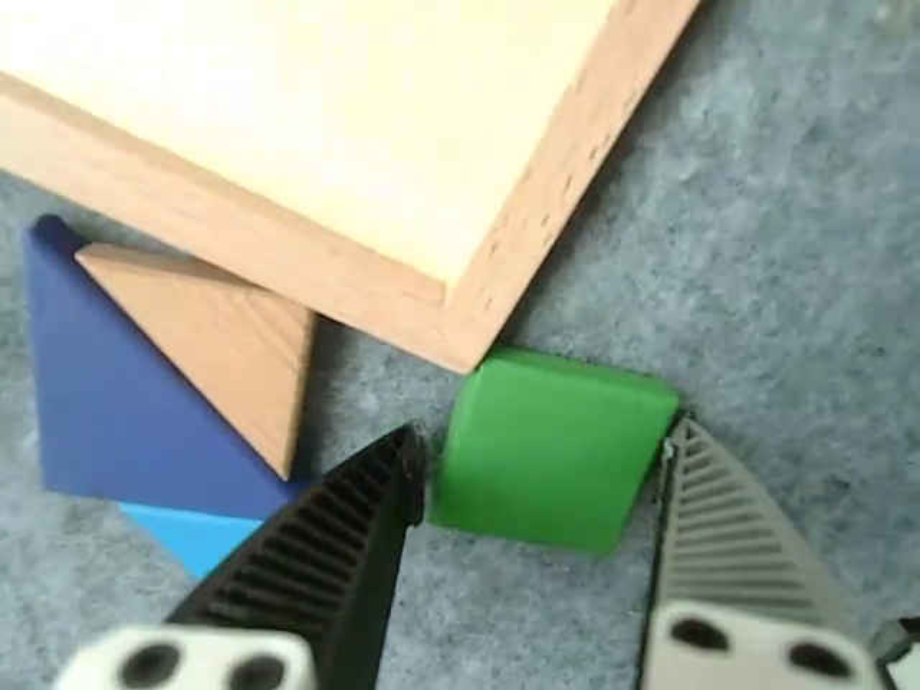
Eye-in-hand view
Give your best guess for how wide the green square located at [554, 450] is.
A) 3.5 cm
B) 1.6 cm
A
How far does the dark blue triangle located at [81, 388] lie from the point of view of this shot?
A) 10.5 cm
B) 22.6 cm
A
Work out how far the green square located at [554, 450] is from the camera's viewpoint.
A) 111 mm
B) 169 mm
A
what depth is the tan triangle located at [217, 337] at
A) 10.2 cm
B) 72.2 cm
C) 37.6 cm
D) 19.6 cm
A
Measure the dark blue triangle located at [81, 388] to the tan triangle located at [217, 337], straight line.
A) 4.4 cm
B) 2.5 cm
B
